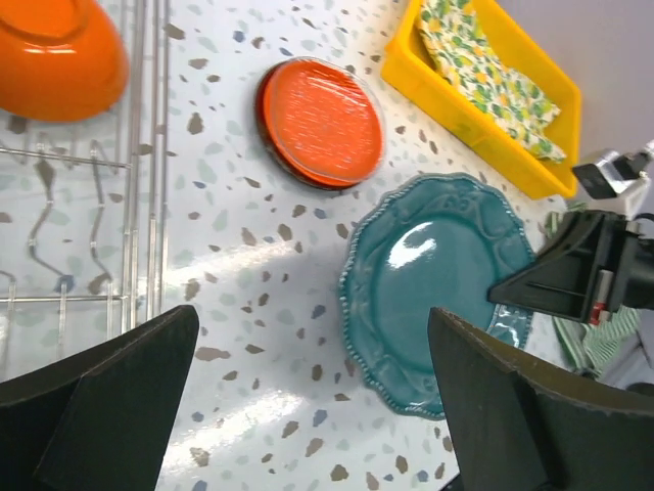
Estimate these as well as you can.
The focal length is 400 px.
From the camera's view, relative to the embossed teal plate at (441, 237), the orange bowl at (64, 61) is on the left.
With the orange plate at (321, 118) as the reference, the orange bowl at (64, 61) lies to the left in the picture.
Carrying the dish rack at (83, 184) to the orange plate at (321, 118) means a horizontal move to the right in the frame.
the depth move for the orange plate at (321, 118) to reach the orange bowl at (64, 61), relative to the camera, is closer
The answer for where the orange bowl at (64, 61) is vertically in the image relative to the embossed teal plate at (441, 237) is up.
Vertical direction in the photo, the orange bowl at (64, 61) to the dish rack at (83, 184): down.
